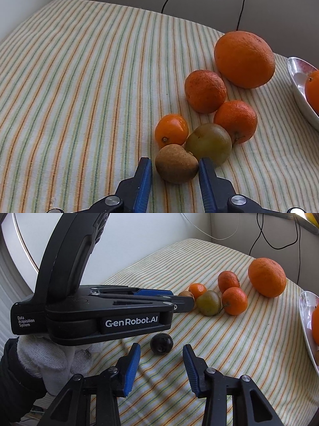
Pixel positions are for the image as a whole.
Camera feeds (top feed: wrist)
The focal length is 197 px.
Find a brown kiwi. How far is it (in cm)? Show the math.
Pixel: (176, 163)
Opposite edges: (159, 150), (191, 179)
Apparent span = √((191 − 159)² + (179 − 150)²) = 43 px
Real span ≈ 2.6 cm
Distance from the camera = focal length × real span ÷ apparent span = 197 × 2.6 ÷ 43 = 11.9 cm
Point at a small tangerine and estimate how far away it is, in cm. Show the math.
Pixel: (171, 129)
Opposite edges: (154, 133), (188, 127)
Apparent span = √((188 − 154)² + (133 − 127)²) = 35 px
Real span ≈ 2.4 cm
Distance from the camera = focal length × real span ÷ apparent span = 197 × 2.4 ÷ 35 = 13.5 cm
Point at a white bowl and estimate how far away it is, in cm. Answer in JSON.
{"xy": [305, 110], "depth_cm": 20.6}
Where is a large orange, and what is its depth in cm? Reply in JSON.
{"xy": [244, 59], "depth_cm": 18.0}
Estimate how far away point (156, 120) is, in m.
0.153
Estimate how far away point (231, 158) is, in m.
0.154
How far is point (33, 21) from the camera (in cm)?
18.7
